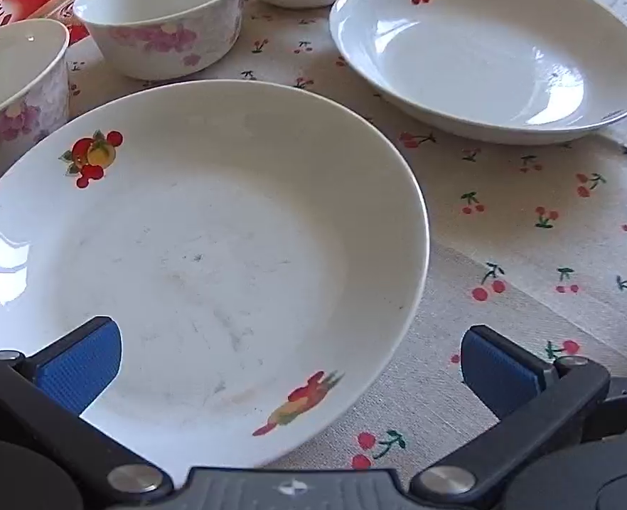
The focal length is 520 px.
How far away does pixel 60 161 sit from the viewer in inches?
8.60

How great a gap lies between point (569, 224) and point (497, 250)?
0.126 ft

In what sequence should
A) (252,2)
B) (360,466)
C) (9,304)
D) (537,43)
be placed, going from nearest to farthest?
(360,466) < (9,304) < (537,43) < (252,2)

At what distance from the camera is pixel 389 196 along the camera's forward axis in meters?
0.19

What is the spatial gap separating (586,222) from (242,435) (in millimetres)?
166

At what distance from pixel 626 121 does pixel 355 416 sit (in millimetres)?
216

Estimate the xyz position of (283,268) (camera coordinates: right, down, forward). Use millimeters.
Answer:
(-11, 5, 201)

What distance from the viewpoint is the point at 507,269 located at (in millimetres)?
199

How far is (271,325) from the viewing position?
7.35 inches

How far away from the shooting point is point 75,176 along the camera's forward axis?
8.77 inches

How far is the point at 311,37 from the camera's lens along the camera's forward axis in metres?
0.31

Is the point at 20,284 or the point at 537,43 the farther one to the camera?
the point at 537,43

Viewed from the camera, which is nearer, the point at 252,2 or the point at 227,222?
the point at 227,222

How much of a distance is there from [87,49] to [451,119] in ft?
0.85

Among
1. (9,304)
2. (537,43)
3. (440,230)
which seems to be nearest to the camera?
(9,304)

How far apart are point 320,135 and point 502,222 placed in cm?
8.5

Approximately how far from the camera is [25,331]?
0.593 feet

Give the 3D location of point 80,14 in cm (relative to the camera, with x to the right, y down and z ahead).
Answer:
(-13.4, -13.6, 26.0)

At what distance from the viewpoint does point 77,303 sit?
0.643ft

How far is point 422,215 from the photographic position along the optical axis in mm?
174

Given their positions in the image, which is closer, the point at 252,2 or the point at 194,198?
the point at 194,198

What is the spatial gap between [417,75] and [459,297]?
14.4cm

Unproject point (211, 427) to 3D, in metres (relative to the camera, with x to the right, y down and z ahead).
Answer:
(-0.032, 0.055, 0.161)
